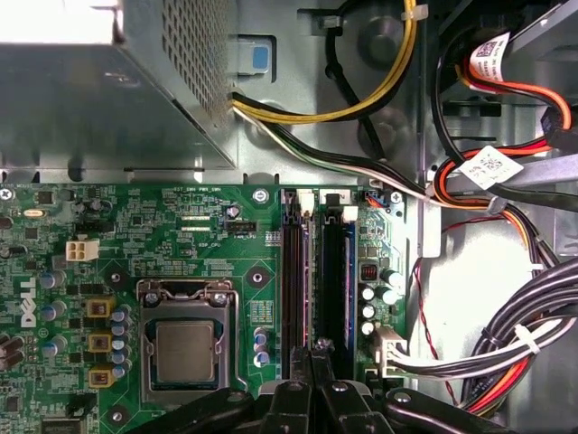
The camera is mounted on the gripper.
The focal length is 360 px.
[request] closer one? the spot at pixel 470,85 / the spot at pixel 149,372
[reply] spot at pixel 470,85
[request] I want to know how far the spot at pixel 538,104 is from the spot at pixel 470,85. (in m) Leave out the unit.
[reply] 0.082
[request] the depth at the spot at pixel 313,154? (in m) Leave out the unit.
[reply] 0.185
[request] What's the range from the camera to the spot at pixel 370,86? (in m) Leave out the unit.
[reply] 0.201
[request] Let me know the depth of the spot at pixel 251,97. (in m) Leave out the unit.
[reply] 0.200
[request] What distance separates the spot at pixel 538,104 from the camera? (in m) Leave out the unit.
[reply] 0.197
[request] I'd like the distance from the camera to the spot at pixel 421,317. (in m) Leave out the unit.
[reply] 0.205
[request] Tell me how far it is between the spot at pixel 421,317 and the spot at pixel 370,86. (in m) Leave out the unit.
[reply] 0.135
